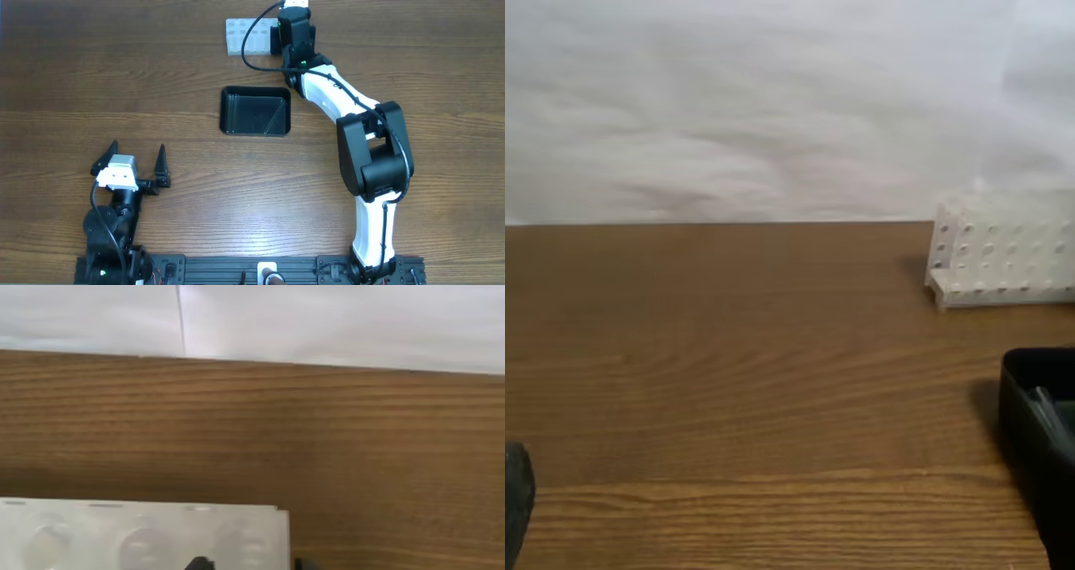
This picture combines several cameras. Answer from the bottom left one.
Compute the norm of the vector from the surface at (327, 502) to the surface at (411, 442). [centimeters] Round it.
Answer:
Approximately 7 cm.
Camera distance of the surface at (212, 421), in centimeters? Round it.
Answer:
I'd say 27 cm.
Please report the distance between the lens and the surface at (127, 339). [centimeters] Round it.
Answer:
Close to 29 cm.
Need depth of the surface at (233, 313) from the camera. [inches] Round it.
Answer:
Roughly 10 in.
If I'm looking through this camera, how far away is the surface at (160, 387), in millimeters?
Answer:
Estimated at 281 mm.
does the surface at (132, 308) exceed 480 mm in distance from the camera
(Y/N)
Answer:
N
